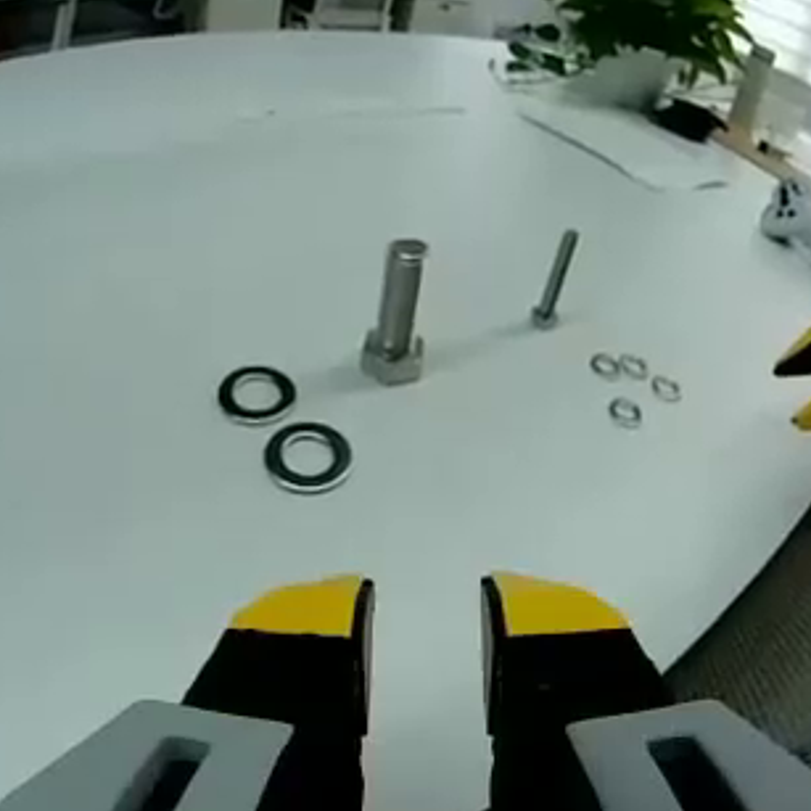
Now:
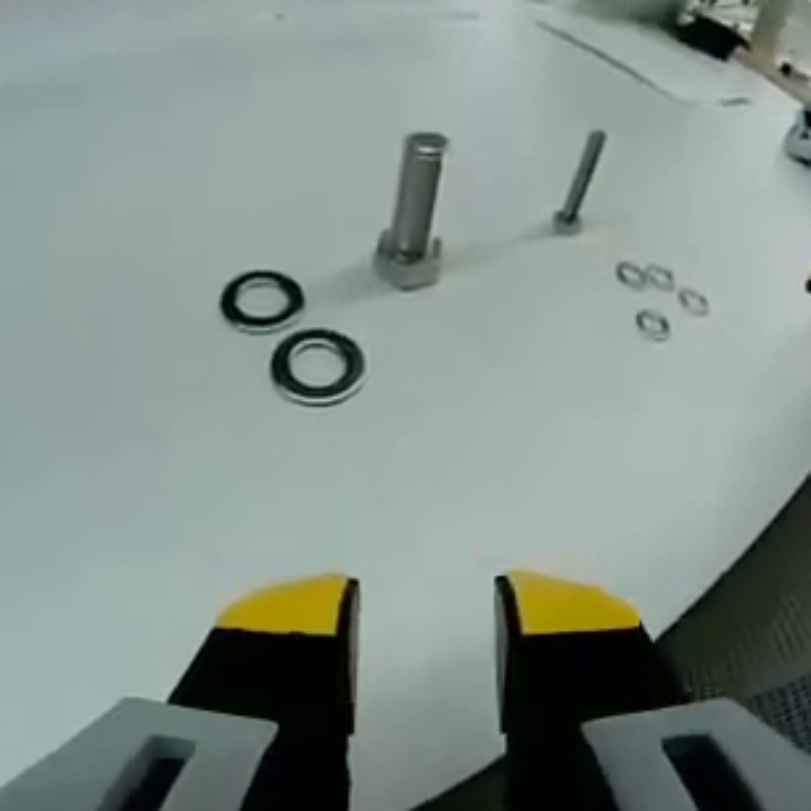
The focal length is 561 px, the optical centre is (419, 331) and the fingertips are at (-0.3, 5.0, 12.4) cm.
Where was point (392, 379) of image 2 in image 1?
[378, 468]
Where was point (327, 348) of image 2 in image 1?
[317, 440]
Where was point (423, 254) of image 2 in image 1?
[407, 352]
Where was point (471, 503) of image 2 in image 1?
[454, 577]
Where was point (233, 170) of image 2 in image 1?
[228, 266]
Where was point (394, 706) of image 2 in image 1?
[393, 753]
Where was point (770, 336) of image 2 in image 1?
[739, 419]
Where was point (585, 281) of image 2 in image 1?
[560, 373]
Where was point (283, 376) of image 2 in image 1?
[276, 465]
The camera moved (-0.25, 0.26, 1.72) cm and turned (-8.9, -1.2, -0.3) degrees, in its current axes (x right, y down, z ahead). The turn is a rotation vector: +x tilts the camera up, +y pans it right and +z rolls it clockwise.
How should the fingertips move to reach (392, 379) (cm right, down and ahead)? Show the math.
Same point in image 1: (378, 468)
Lens distortion: small
Without the rotation = (378, 468) rotated by (8.9, 1.2, 0.3) degrees = (390, 378)
Disparity in x = 390 - 392 = -2 px, too small to triangulate
Estimated depth ≈ 21.8 cm
Right of the camera = (x - centre x) · depth / focal length = (392 - 419) · 21.8 / 561 = -1.0 cm
Down from the camera = (y - centre y) · depth / focal length = (379 - 331) · 21.8 / 561 = 1.9 cm
Offset = (right, down, depth) - fingertips = (-1.0, 1.9, 21.8) - (-0.3, 5.0, 12.4) = (-0.7, -3.1, 9.4) cm
Would the fingertips close on that exact spot? no
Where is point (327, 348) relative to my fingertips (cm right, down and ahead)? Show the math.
Same point in image 1: (317, 440)
Lens distortion: small
Without the rotation = (317, 440) rotated by (8.9, 1.2, 0.3) degrees = (330, 351)
Disparity in x = 330 - 327 = 3 px, too small to triangulate
Estimated depth ≈ 22.4 cm
Right of the camera = (x - centre x) · depth / focal length = (327 - 419) · 22.4 / 561 = -3.7 cm
Down from the camera = (y - centre y) · depth / focal length = (348 - 331) · 22.4 / 561 = 0.7 cm
Offset = (right, down, depth) - fingertips = (-3.7, 0.7, 22.4) - (-0.3, 5.0, 12.4) = (-3.4, -4.3, 10.0) cm
Would the fingertips close on that exact spot? no
